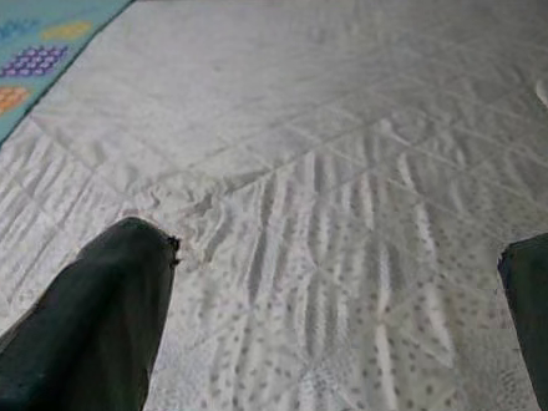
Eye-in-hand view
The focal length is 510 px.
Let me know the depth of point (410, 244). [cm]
60.3 cm.
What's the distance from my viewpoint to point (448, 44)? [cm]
103.1 cm.
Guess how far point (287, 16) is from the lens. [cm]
120.5 cm.
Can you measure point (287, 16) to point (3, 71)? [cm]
61.8 cm.
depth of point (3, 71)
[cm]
106.1 cm.
